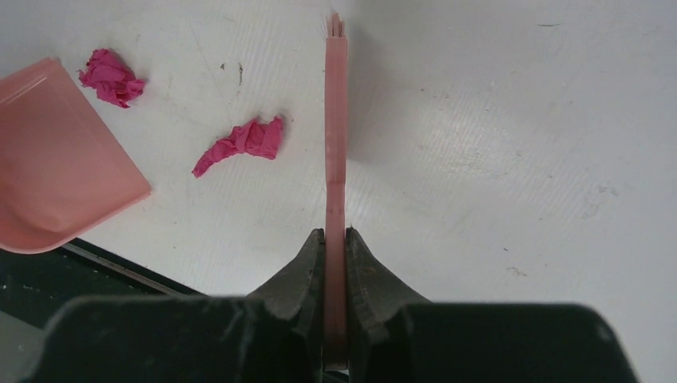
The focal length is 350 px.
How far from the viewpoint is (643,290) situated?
11.18 inches

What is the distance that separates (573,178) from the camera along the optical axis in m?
0.264

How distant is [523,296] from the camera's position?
30.5cm

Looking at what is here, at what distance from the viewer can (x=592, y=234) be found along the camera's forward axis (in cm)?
27.6

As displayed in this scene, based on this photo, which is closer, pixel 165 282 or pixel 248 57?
pixel 248 57

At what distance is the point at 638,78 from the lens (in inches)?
9.25

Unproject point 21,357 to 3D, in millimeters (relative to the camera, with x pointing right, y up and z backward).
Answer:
(-430, -220, -464)

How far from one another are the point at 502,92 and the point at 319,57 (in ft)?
0.459

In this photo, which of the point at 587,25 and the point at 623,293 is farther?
the point at 623,293

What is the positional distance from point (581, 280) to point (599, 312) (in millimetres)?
36

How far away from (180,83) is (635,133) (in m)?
0.358

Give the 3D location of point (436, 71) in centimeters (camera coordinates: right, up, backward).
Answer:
(7.3, 9.2, -25.6)

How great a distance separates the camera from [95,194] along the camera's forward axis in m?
0.342

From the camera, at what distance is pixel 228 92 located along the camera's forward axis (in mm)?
289

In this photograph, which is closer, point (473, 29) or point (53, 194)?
point (473, 29)

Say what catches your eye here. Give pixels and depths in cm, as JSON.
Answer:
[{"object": "small magenta wad", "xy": [112, 77], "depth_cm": 29.2}]

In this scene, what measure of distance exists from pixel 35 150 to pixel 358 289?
1.260ft

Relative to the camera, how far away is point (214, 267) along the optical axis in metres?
0.355
